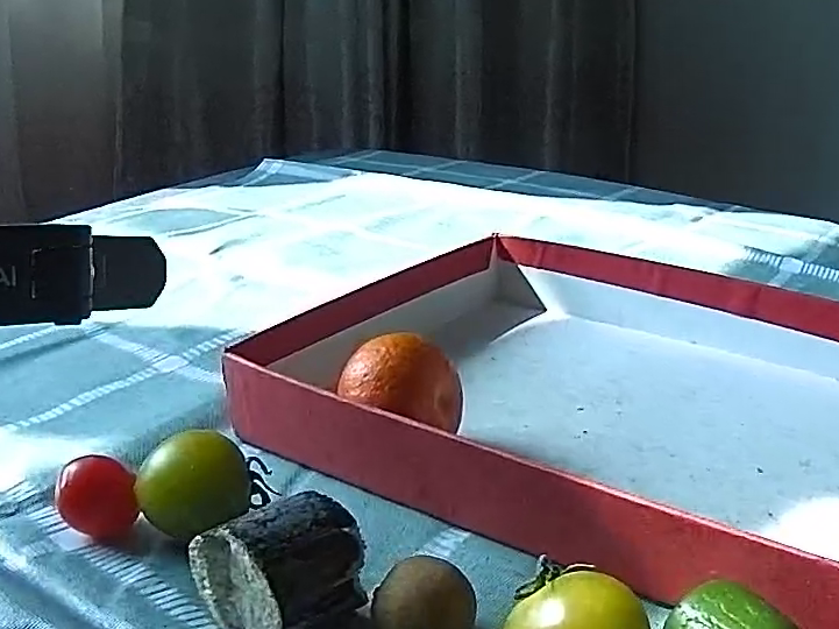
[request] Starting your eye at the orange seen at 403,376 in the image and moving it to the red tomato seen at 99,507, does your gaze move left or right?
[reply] left
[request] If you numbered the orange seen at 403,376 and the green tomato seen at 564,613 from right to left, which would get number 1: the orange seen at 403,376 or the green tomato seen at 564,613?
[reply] the green tomato
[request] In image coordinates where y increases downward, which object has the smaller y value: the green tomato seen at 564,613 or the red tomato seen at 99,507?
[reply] the red tomato
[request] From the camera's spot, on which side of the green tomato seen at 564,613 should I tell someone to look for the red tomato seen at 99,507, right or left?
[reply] left
